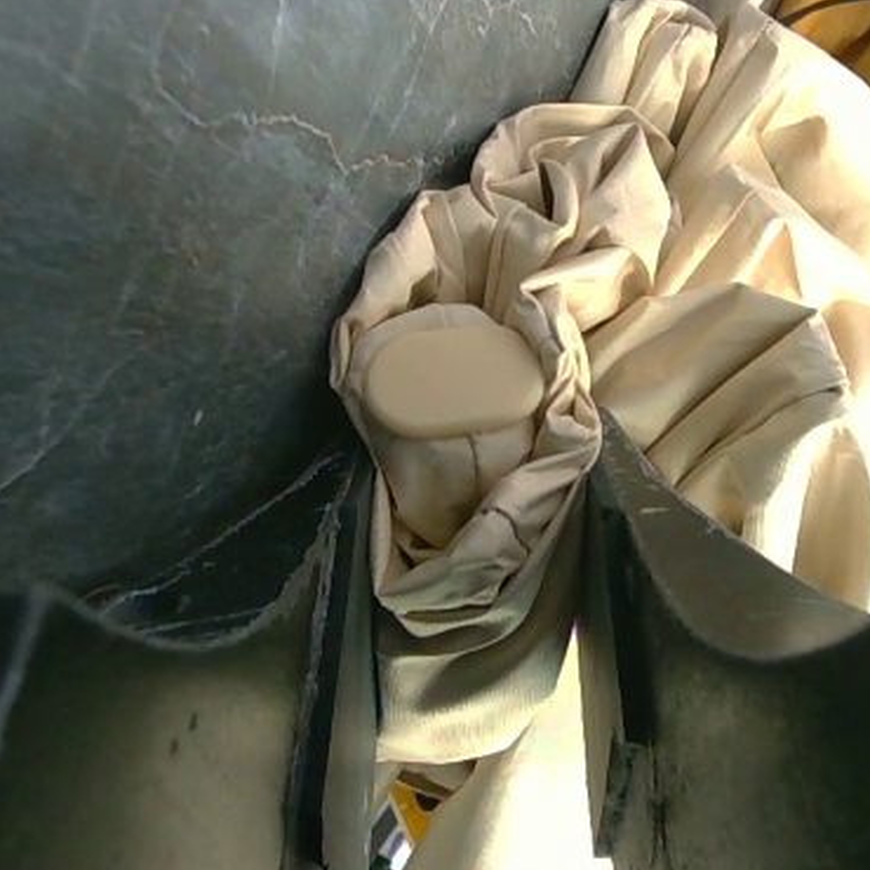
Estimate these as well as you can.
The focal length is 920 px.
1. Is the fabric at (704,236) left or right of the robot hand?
I'd say right.
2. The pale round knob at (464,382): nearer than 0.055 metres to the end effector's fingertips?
Yes.
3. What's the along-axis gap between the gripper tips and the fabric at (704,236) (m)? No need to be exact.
That'd be 0.04 metres.
